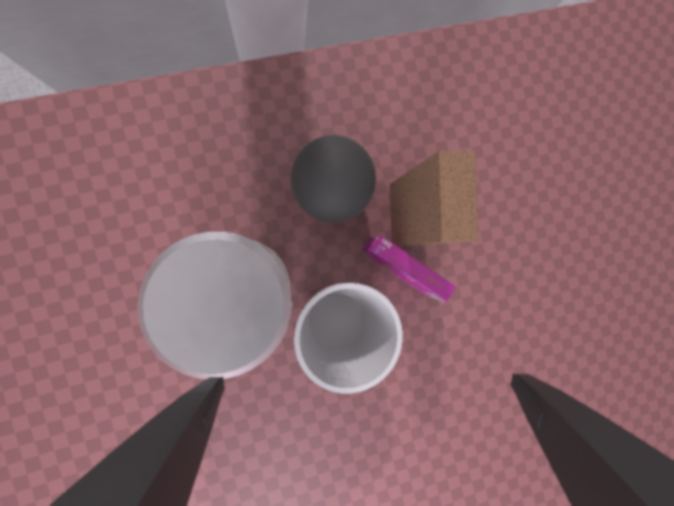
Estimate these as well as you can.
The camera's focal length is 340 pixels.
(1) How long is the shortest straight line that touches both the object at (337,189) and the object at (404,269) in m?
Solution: 0.023 m.
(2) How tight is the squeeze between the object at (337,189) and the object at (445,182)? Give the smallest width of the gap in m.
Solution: 0.022 m.
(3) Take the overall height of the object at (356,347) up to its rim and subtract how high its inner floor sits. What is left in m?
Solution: 0.059 m.
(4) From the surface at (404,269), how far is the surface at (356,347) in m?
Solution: 0.076 m.
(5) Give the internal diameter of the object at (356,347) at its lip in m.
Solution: 0.066 m.
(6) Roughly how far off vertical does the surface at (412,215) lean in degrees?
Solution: 0 degrees.
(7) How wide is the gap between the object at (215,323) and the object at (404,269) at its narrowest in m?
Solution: 0.064 m.
